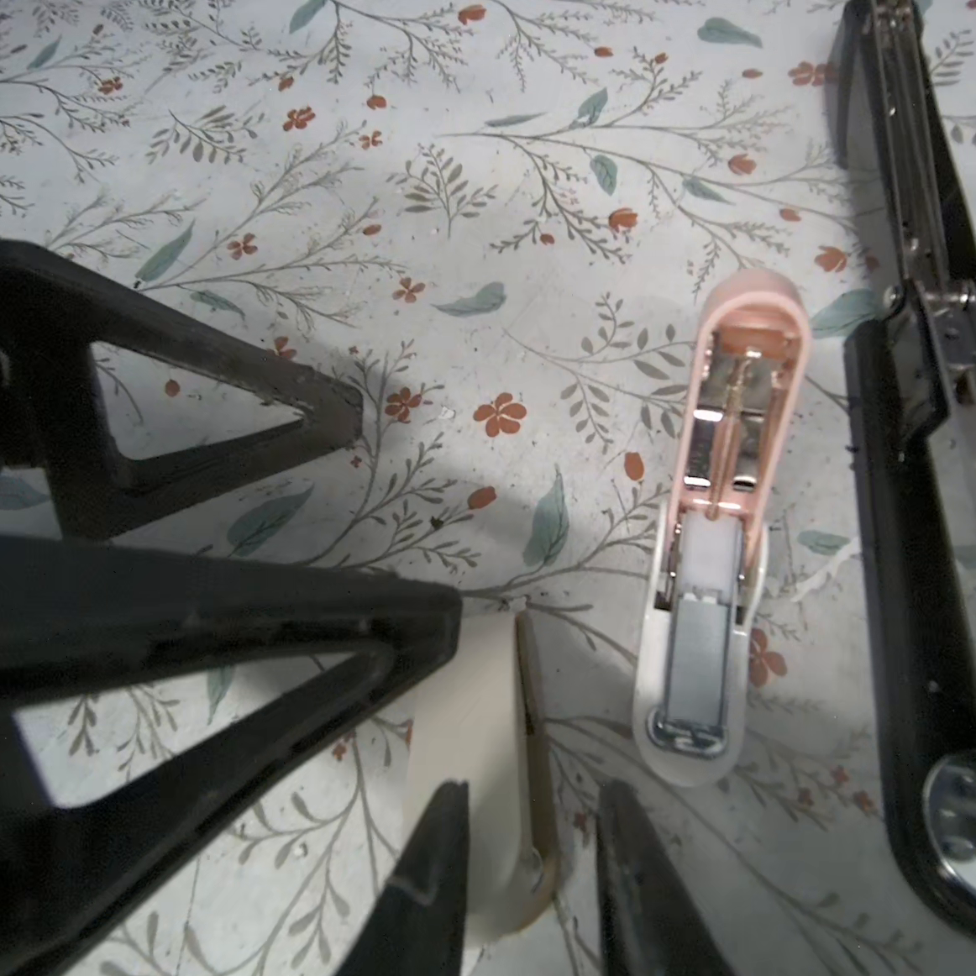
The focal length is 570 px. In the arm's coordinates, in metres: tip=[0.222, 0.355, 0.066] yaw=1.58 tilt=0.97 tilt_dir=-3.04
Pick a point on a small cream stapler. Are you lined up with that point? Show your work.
Small cream stapler: pixel (485, 741)
Going straight down, the gripper lands at: (541, 813)
Error right in the image ≈ -0.011 m
Error up in the image ≈ 0.013 m
Image right, in the arm's axes = (cos(yaw), sin(yaw)) = (cos(1.58), sin(1.58)) = (-0.009, 1.000)
Image up, in the arm's axes = (-sin(yaw), cos(yaw)) = (-1.000, -0.009)
Move = error right * image right + error up * image up = -0.011 * (-0.009, 1.000) + 0.013 * (-1.000, -0.009) = (-0.013, -0.011) m
New position = tip + move = (0.222, 0.355) + (-0.013, -0.011) = (0.209, 0.344) m
Distance to move = sqrt((-0.013)^2 + (-0.011)^2) = 0.017 m
Lined up (within 0.02 m)? 0.017 < 0.02, so yes
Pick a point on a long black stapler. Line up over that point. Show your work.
Long black stapler: pixel (917, 489)
Going straight down, the gripper lands at: (541, 813)
Error right in the image ≈ 0.101 m
Error up in the image ≈ 0.070 m
Image right, in the arm's axes = (cos(yaw), sin(yaw)) = (cos(1.58), sin(1.58)) = (-0.009, 1.000)
Image up, in the arm's axes = (-sin(yaw), cos(yaw)) = (-1.000, -0.009)
Move = error right * image right + error up * image up = 0.101 * (-0.009, 1.000) + 0.070 * (-1.000, -0.009) = (-0.071, 0.100) m
New position = tip + move = (0.222, 0.355) + (-0.071, 0.100) = (0.151, 0.455) m
Distance to move = sqrt((-0.071)^2 + 0.100^2) = 0.123 m
Lined up before the move (within 0.02 m)? 0.123 >= 0.02, so no
